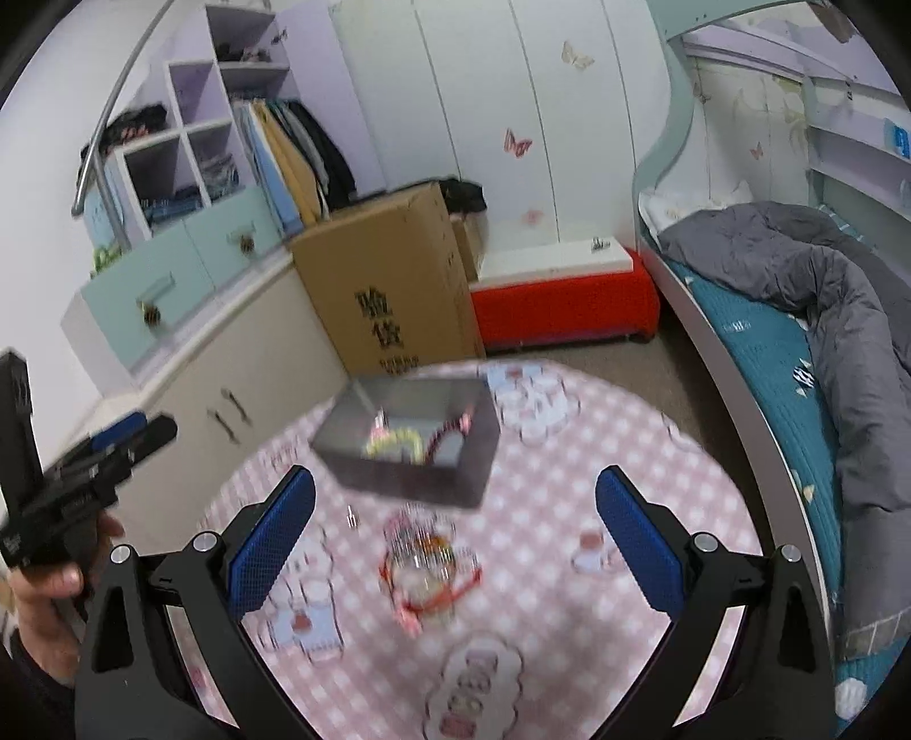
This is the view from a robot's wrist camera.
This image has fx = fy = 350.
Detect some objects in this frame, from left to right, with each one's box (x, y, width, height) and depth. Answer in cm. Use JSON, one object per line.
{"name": "yellow garment", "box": [252, 101, 70, 126], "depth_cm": 102.8}
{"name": "black jacket", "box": [284, 100, 72, 110], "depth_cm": 127.5}
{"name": "cardboard box", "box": [290, 183, 194, 192], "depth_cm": 98.7}
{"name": "gray storage box", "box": [310, 376, 190, 132], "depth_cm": 23.7}
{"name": "yellow bracelet", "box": [364, 429, 61, 35], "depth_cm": 35.1}
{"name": "dark red bracelet", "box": [424, 413, 47, 52], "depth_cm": 33.8}
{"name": "cardboard box", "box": [450, 214, 34, 69], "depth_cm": 130.3}
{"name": "red storage bench", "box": [472, 252, 188, 98], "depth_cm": 131.0}
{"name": "white pillow", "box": [638, 180, 116, 63], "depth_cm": 116.7}

